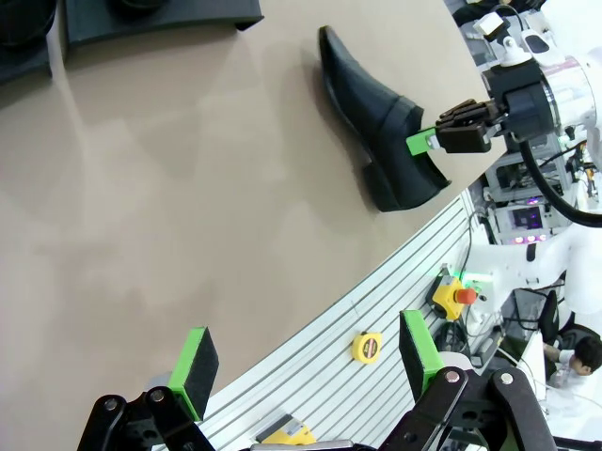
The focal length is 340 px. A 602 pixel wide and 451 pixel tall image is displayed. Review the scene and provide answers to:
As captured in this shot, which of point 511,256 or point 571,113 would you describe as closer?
point 571,113

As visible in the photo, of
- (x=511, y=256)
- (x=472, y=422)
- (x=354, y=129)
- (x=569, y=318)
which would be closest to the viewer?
(x=472, y=422)

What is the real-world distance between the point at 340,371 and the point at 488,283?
453 mm

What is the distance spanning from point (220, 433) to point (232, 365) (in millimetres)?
216

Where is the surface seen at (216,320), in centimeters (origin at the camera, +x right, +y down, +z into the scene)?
(-8.9, 9.4, 34.5)

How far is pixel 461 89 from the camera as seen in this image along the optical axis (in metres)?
0.692

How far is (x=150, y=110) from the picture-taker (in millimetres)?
320

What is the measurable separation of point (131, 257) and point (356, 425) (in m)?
0.561

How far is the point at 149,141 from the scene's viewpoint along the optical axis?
12.55 inches

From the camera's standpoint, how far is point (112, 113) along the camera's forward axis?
0.975 ft

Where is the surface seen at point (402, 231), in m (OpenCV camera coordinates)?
(0.156, 0.001, 0.517)

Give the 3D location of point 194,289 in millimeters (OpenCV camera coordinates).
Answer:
(-110, 60, 335)

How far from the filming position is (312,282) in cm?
41.7

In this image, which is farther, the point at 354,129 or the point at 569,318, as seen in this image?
the point at 569,318

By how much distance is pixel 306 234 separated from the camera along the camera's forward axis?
418 millimetres

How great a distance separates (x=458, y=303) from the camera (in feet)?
2.323

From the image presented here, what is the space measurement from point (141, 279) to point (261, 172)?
17.8 centimetres

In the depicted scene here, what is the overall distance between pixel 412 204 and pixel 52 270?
1.399 ft

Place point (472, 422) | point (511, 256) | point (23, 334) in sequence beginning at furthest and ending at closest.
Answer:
point (511, 256) > point (23, 334) > point (472, 422)

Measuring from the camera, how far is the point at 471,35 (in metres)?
3.028

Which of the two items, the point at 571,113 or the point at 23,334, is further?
the point at 571,113

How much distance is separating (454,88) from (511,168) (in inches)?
86.14

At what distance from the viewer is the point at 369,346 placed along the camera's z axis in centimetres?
62.1
